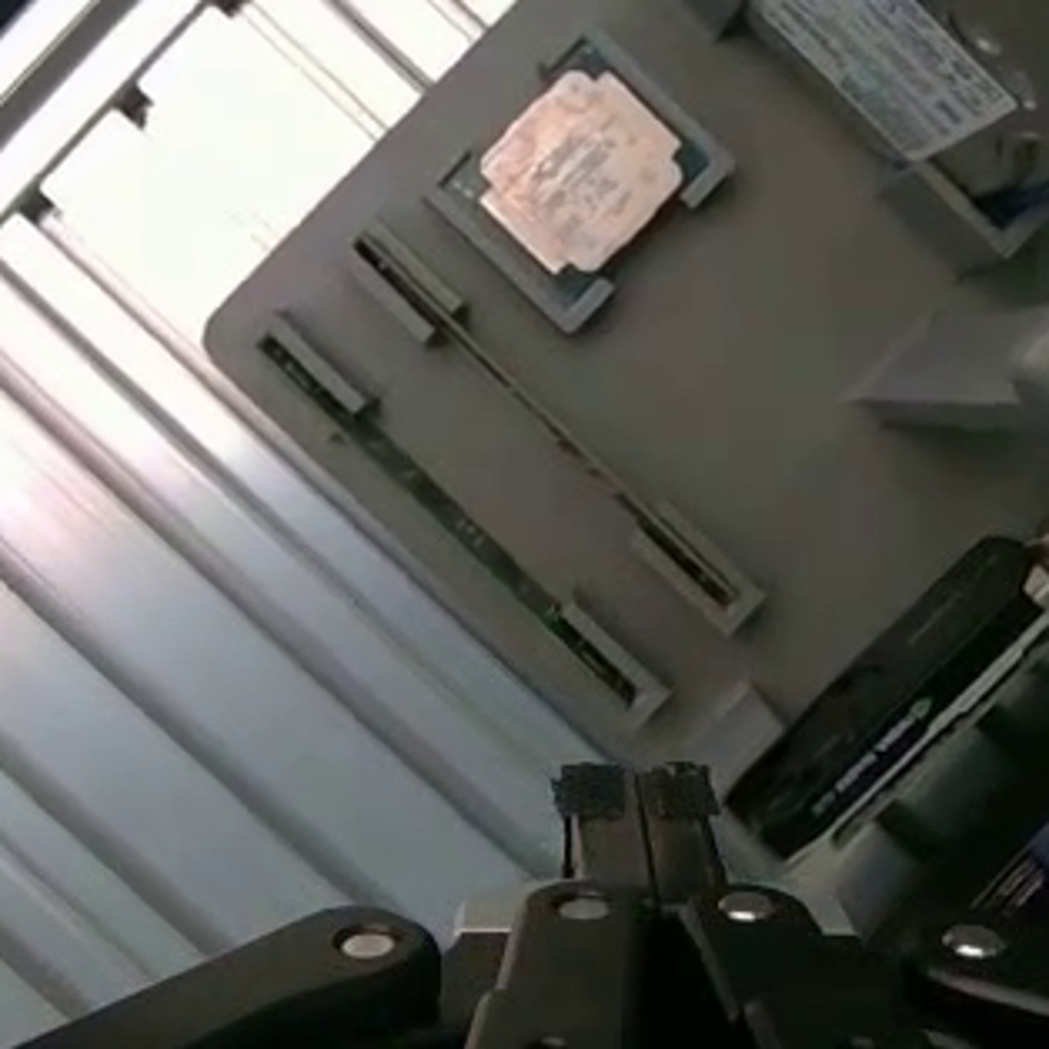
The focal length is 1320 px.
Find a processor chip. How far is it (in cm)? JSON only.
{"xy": [586, 168], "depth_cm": 35.0}
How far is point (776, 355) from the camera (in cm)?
36.4
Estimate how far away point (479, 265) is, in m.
0.36
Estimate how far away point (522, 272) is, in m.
0.35
